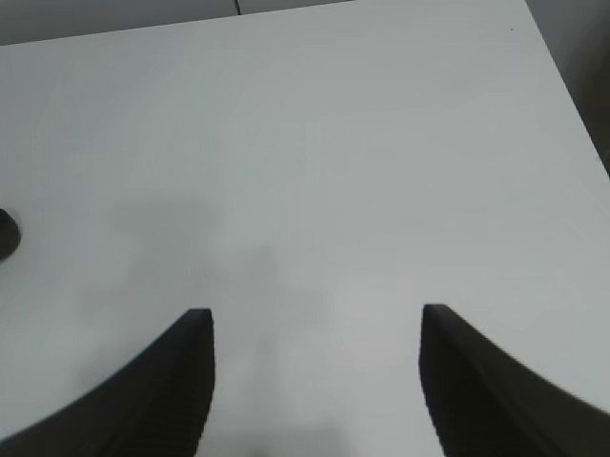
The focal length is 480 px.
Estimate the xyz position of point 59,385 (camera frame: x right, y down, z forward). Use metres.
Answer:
(-0.176, 0.124, 0.345)

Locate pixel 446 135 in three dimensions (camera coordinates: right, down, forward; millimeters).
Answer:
(131, -71, 445)

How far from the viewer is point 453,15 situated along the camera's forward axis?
0.54 m

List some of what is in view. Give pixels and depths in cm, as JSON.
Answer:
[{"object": "teacup", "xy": [7, 236], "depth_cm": 40.8}]

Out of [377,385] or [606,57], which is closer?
[377,385]

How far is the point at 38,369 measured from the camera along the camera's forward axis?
1.155ft

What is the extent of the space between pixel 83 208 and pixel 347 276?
24.8cm

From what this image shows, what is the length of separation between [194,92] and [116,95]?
87mm

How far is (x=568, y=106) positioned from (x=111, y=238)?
1.423 feet

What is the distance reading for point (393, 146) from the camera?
1.460 ft

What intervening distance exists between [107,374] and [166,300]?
66 millimetres

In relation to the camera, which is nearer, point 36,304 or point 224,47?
point 36,304

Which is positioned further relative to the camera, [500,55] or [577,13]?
[577,13]

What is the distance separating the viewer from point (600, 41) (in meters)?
0.69

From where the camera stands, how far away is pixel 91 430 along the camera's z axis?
0.07 m

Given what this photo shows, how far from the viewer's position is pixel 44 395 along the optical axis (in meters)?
0.34

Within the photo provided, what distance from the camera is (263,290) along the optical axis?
1.230ft

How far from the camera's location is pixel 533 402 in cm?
7.4
